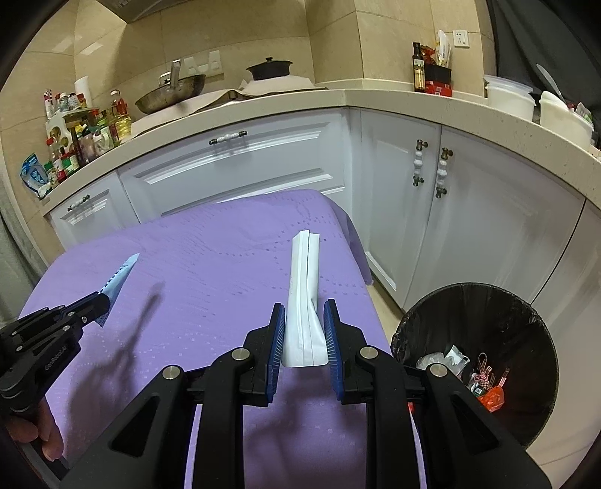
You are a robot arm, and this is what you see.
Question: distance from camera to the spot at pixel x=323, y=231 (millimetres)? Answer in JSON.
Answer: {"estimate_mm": 297}

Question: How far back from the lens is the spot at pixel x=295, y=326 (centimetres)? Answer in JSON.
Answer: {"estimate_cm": 11.9}

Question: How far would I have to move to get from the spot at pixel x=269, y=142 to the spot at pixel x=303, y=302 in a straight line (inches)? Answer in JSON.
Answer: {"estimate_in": 26.6}

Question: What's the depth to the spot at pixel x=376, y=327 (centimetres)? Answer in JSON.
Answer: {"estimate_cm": 18.3}

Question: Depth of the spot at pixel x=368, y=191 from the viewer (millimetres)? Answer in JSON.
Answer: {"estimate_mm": 775}

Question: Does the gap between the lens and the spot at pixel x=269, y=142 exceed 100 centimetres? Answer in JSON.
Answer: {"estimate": false}

